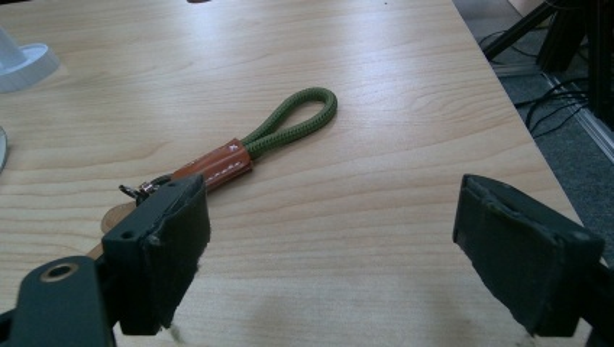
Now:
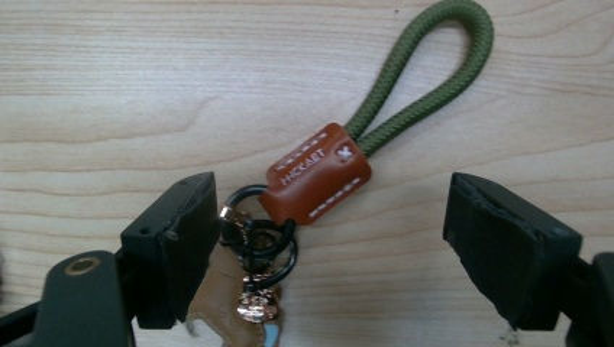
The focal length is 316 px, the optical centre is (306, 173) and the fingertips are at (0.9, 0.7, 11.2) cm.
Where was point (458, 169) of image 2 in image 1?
[320, 168]
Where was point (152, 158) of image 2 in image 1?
[116, 172]
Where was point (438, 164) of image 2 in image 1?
[305, 165]
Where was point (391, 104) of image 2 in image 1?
[274, 133]
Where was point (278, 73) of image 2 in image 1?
[210, 127]
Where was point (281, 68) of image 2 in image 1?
[214, 126]
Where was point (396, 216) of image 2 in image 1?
[271, 197]
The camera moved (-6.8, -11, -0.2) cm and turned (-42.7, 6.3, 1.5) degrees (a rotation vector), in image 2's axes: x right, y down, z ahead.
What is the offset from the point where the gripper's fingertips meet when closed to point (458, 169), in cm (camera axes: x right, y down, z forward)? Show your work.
In image 1: (320, 168)
Lens distortion: small
Corrected for the turn = (320, 168) rotated by (42.7, -6.3, -1.5) degrees = (278, -129)
Parallax in y = -129 - 169 = -298 px
Pixels from centre = -129 - 173 = -302 px
Depth = (focal length * move down - pixels from centre * move ahead) / parallax = (316 * (-11) - (-302) * (-0.2)) / (-298) = (-3476 - 60.4) / (-298) = -3536.4 / (-298) = 11.9 cm
Right of the camera = (x - centre x) * depth / focal length = (458 - 306) * 11.9 / 316 = 5.7 cm
Down from the camera = (y - centre y) * depth / focal length = (169 - 173) * 11.9 / 316 = -0.2 cm
From the fingertips = (right, down, depth) - fingertips = (5.7, -0.2, 11.9) - (0.9, 0.7, 11.2) = (4.8, -0.9, 0.7) cm
If I closed now, would that point be between the fingertips? maybe
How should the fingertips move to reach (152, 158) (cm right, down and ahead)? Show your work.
In image 1: (116, 172)
Lens distortion: small
Corrected for the turn = (116, 172) rotated by (42.7, -6.3, -1.5) degrees = (-26, -127)
Parallax in y = -127 - 158 = -285 px
Pixels from centre = -127 - 173 = -300 px
Depth = (focal length * move down - pixels from centre * move ahead) / parallax = (316 * (-11) - (-300) * (-0.2)) / (-285) = (-3476 - 60) / (-285) = -3536 / (-285) = 12.4 cm
Right of the camera = (x - centre x) * depth / focal length = (152 - 306) * 12.4 / 316 = -6.0 cm
Down from the camera = (y - centre y) * depth / focal length = (158 - 173) * 12.4 / 316 = -0.6 cm
From the fingertips = (right, down, depth) - fingertips = (-6.0, -0.6, 12.4) - (0.9, 0.7, 11.2) = (-6.9, -1.3, 1.2) cm
If I closed now, would that point be between the fingertips? no
